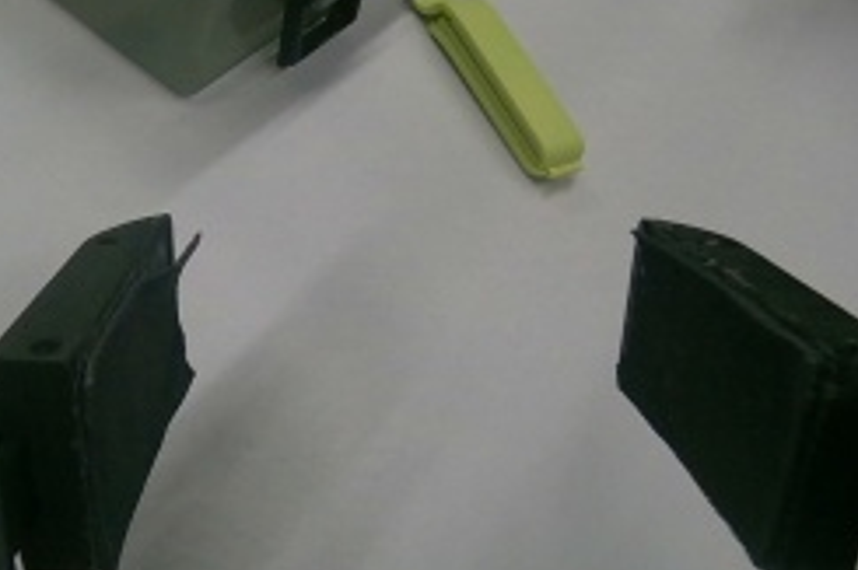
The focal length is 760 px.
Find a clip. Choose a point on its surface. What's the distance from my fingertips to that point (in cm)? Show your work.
Where the fingertips would meet: pixel (393, 275), depth ≈ 11.2 cm
Clip: pixel (499, 82), depth ≈ 18.5 cm
Ahead = object depth - fingertip depth = 18.5 - 11.2 = 7.3 cm
Right of the fingertips ≈ 3.2 cm
Down from the fingertips ≈ -4.6 cm
Straight-line distance = sqrt(ahead^2 + right^2 + down^2) = sqrt(7.3^2 + 3.2^2 + (-4.6)^2) = 9.2 cm
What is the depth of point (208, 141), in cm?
16.7
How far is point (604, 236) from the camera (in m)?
0.183
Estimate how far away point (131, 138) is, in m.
0.162
